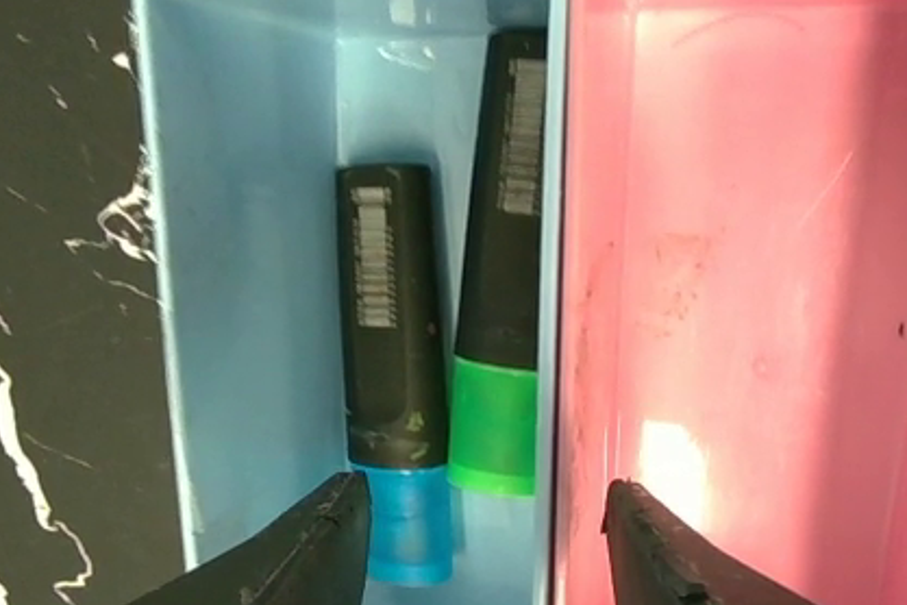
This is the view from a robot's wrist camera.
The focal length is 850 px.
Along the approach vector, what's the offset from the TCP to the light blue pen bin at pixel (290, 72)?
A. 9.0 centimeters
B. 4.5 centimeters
A

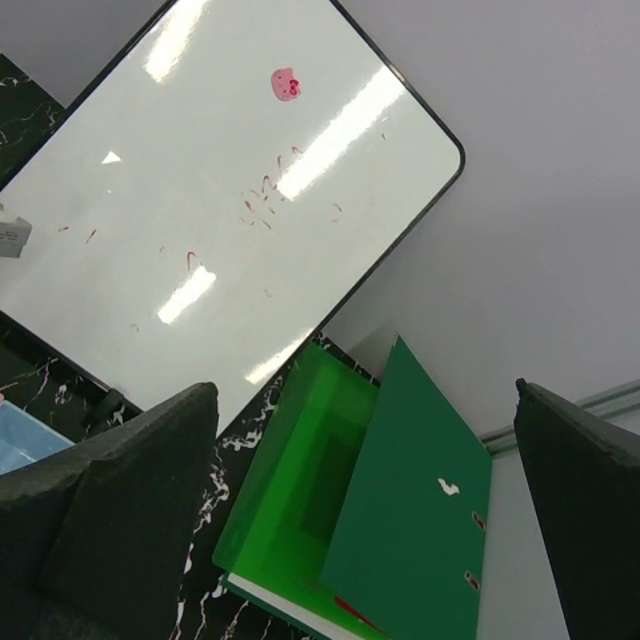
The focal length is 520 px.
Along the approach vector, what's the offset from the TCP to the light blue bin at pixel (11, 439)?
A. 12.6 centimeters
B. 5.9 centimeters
A

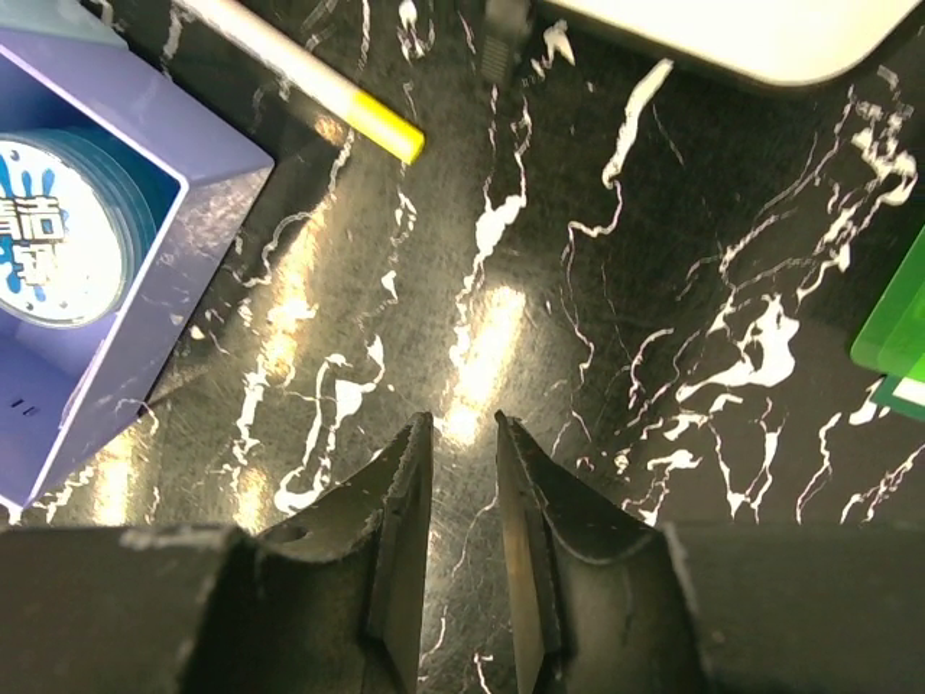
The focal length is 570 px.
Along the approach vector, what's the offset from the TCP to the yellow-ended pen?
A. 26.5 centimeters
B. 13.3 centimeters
B

